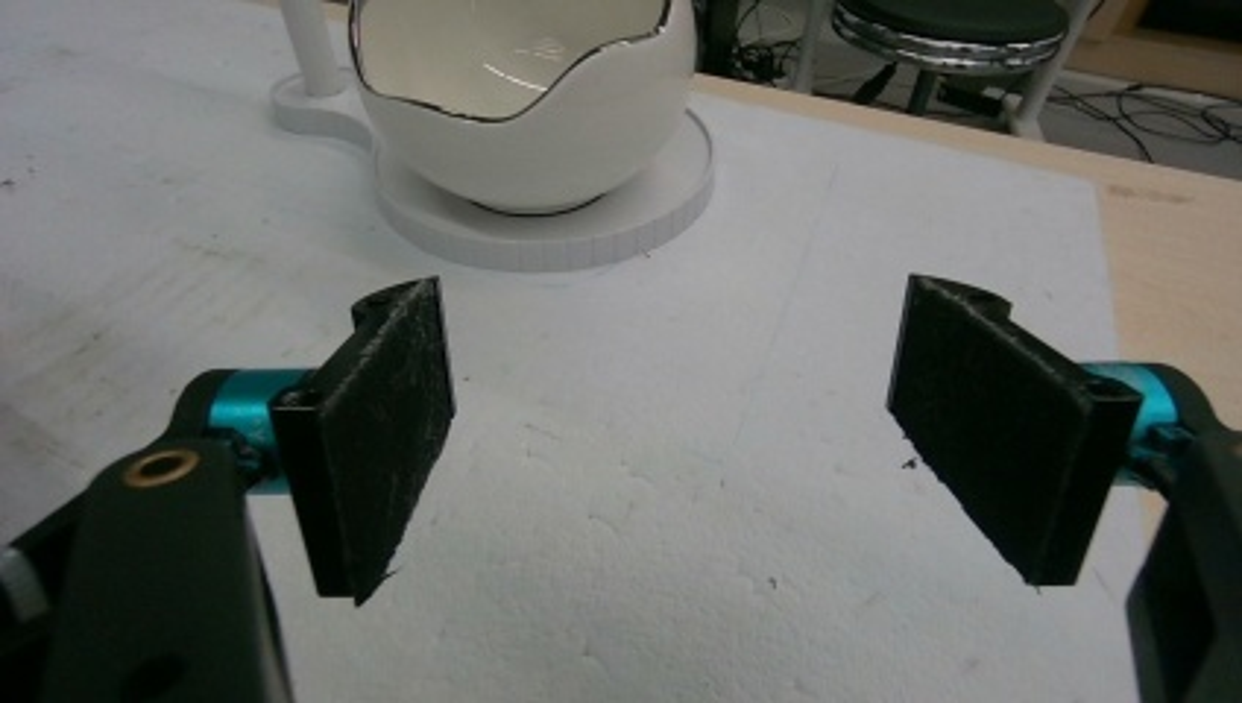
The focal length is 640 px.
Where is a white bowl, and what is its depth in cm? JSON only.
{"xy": [593, 86], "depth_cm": 21.1}
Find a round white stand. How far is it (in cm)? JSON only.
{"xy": [587, 238], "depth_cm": 26.2}
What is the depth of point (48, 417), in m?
0.209
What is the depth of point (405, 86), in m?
0.268
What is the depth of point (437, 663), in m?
0.157
